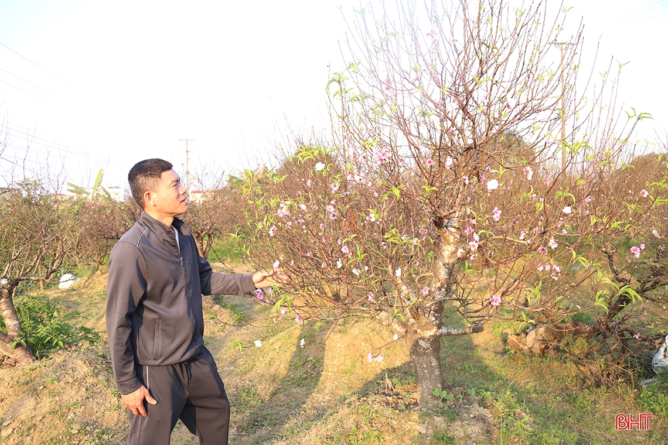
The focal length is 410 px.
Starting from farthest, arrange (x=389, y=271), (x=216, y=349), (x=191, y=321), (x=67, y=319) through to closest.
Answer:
(x=216, y=349)
(x=67, y=319)
(x=389, y=271)
(x=191, y=321)

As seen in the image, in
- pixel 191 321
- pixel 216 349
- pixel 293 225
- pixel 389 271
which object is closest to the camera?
pixel 191 321

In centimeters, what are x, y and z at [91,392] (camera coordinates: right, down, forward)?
(-236, 165, 400)

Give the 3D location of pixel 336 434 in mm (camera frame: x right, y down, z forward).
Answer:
(19, 1538, 2984)

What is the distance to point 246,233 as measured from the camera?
362 inches

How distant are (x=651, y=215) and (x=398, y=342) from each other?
4587mm

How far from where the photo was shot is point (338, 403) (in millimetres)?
4328

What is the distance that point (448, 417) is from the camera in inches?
118

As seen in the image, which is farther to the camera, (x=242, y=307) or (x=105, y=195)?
(x=105, y=195)

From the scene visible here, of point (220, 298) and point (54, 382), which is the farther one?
point (220, 298)

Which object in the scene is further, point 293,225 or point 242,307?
point 242,307

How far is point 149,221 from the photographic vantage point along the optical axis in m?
2.31

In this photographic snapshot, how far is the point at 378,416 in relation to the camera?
3.08 metres

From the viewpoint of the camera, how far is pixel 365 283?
3000 millimetres

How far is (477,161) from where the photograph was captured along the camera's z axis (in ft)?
8.71

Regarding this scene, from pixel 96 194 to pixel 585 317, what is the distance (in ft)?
38.9

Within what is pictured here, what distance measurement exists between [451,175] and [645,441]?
290cm

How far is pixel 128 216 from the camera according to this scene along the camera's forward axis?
10.3 meters

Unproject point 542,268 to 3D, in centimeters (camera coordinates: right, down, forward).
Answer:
(163, 36, 322)

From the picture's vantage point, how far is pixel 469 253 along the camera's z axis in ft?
10.1

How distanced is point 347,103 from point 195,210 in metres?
8.37

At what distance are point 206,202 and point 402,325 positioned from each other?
850cm

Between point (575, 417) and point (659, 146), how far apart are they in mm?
5673
